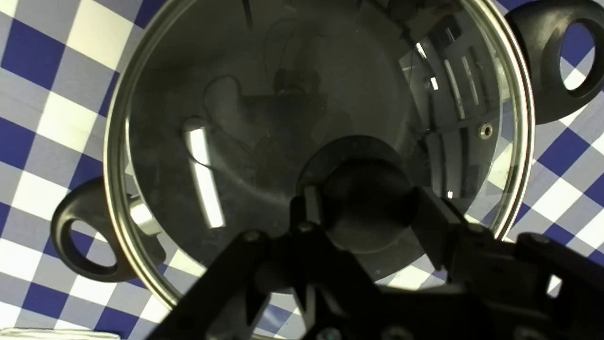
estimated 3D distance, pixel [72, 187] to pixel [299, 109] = 29.1 cm
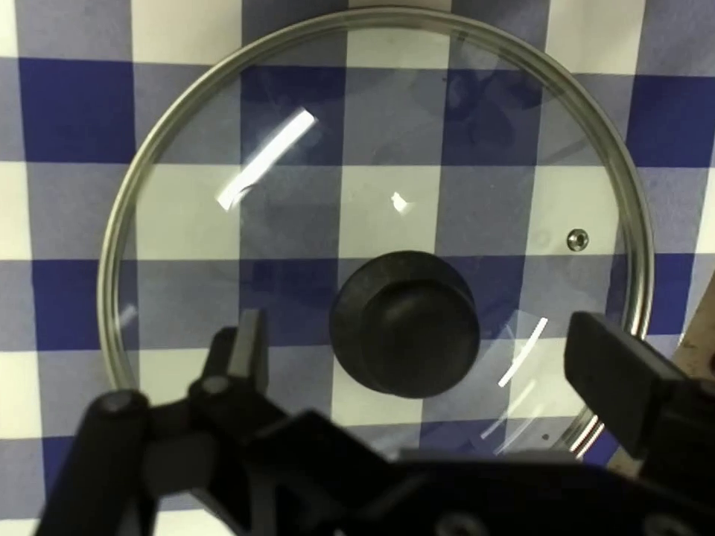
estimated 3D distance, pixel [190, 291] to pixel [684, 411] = 19.0 cm
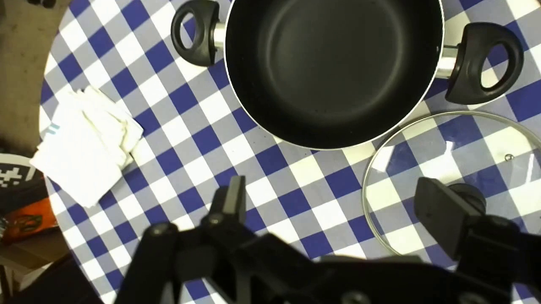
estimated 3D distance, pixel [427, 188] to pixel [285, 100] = 36.1 cm
